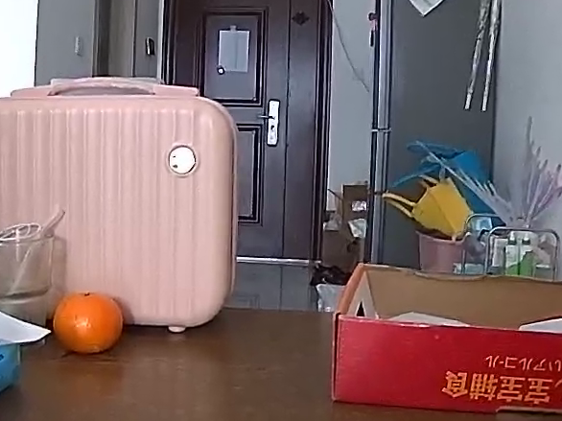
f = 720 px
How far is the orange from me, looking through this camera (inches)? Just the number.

25

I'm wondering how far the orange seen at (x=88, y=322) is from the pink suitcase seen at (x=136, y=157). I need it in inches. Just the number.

7

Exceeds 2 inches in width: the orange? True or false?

true

